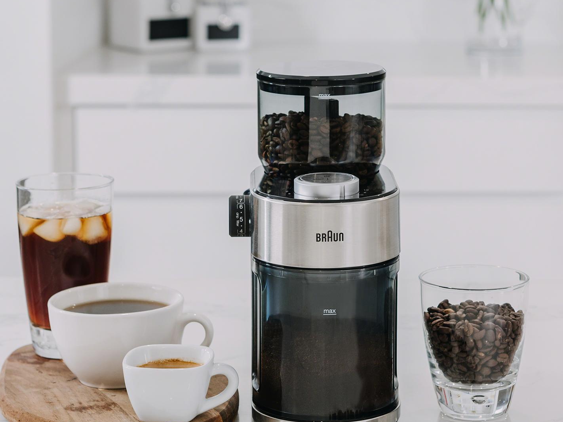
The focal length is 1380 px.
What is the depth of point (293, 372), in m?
0.938
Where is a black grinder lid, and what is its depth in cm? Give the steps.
Location: (320, 76)
Edges: (257, 76), (384, 76)
Apparent span = 384 - 257 = 127 px
Actual span: about 8.6 cm
Depth = focal length * actual span / apparent span = 1380 * 8.6 / 127 = 93.4 cm
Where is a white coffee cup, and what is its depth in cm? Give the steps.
Location: (115, 331)
Edges: (56, 341), (202, 314)
Apparent span = sqrt((202 - 56)^2 + (341 - 314)^2) = 148 px
Actual span: about 10.7 cm
Depth = focal length * actual span / apparent span = 1380 * 10.7 / 148 = 99.8 cm
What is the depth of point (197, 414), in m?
0.946
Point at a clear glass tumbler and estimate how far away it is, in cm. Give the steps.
Location: (61, 241)
Edges: (39, 355), (75, 173)
Apparent span = sqrt((75 - 39)^2 + (355 - 173)^2) = 186 px
Actual span: about 14.6 cm
Depth = focal length * actual span / apparent span = 1380 * 14.6 / 186 = 108.3 cm
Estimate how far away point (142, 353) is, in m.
0.955
